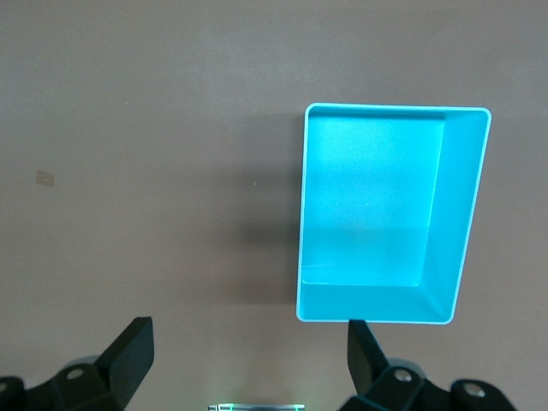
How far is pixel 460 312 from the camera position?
615 mm

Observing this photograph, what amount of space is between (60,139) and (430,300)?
667 millimetres

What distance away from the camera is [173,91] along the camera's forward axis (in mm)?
513

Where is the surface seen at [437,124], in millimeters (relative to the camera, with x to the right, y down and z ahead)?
(257, -131, 522)

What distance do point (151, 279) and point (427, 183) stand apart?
511 millimetres

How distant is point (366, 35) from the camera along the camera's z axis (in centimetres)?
49.0

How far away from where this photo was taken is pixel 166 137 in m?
0.532

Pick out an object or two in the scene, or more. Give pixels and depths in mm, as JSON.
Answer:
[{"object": "turquoise bin", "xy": [457, 213], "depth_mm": 488}]

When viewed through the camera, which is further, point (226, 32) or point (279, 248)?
point (279, 248)

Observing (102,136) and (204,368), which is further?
(204,368)

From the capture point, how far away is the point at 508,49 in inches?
19.41

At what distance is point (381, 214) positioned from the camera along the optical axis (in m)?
0.566

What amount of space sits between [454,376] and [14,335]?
867 mm

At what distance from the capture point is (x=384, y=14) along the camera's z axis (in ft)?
1.581

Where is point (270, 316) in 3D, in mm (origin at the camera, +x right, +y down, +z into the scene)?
(-11, 205, 620)

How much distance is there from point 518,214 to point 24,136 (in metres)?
0.835

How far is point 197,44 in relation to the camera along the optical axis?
49.5cm
